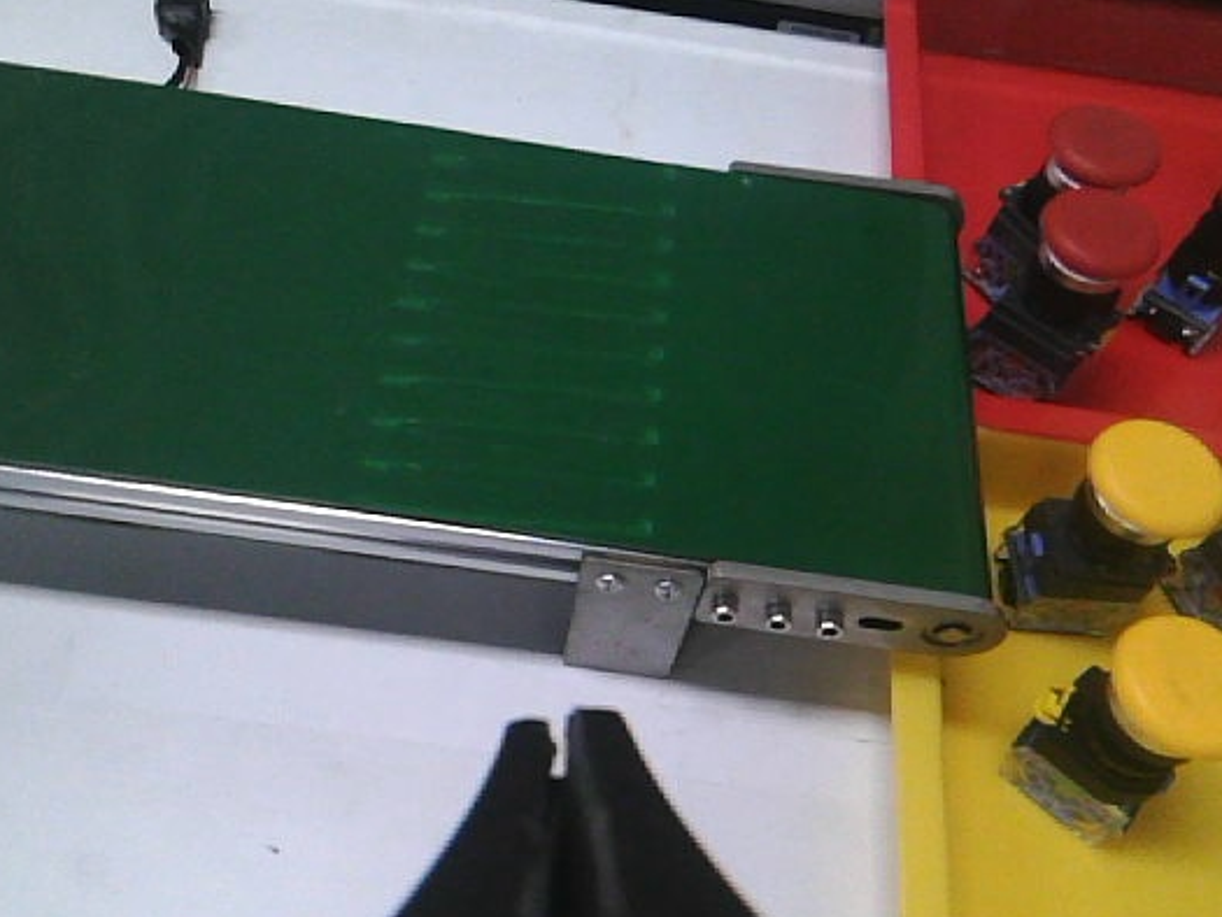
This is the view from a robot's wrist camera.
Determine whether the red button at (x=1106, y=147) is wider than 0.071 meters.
Nope.
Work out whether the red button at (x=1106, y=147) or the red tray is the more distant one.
The red tray.
